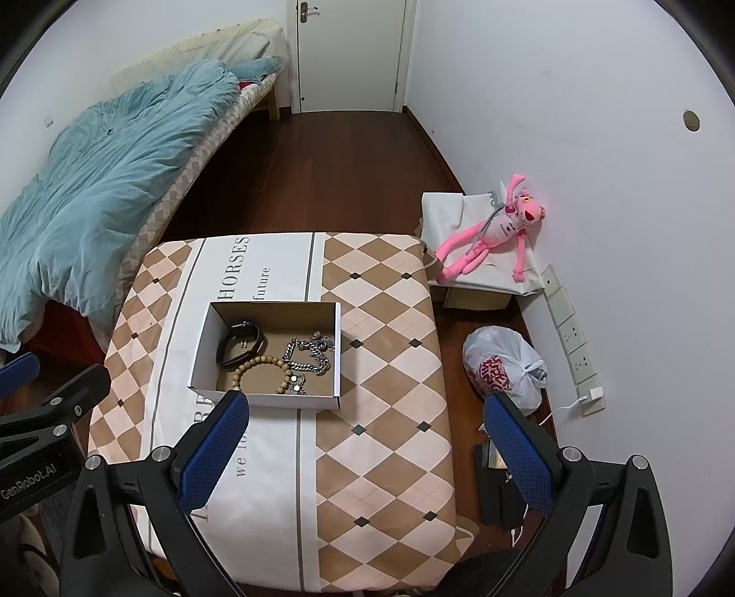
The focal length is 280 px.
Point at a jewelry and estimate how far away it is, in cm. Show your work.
Location: (317, 345)
Edges: (286, 346), (325, 355)
Apparent size = √((325 - 286)² + (355 - 346)²) = 40 px
Physical size ≈ 5.5 cm
Depth = focal length × physical size / apparent size = 280 × 5.5 / 40 = 38.5 cm
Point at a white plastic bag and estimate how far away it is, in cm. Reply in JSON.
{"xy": [499, 359], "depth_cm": 68.5}
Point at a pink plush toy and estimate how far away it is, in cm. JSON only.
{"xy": [519, 214], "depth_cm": 70.3}
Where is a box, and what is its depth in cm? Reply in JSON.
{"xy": [281, 322], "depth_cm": 37.8}
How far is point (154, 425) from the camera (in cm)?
30.1
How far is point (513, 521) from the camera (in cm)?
56.7
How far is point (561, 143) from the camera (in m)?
0.53
